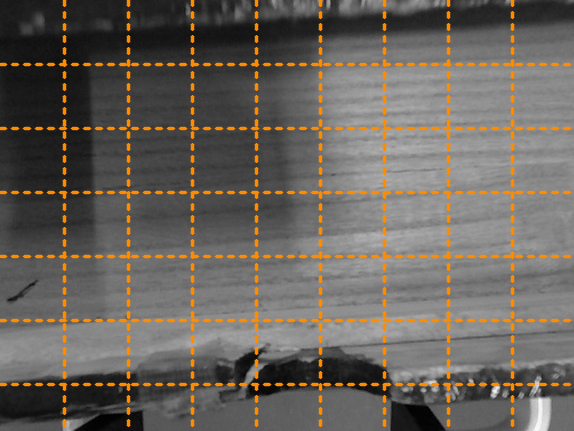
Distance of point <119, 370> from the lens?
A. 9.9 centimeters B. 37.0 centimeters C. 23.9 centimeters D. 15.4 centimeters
A. 9.9 centimeters
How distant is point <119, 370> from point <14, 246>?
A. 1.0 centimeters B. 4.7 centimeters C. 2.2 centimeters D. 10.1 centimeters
D. 10.1 centimeters
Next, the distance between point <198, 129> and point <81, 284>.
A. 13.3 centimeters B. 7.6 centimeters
B. 7.6 centimeters
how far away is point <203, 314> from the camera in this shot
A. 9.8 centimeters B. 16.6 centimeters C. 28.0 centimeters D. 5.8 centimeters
B. 16.6 centimeters
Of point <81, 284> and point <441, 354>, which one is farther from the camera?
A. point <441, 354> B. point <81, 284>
B. point <81, 284>
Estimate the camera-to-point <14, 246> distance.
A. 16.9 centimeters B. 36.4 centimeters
A. 16.9 centimeters
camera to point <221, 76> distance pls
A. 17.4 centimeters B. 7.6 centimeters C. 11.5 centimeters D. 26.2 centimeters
A. 17.4 centimeters
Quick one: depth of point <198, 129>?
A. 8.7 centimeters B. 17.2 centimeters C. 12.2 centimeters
B. 17.2 centimeters
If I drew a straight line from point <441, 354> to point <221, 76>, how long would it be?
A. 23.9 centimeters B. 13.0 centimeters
B. 13.0 centimeters
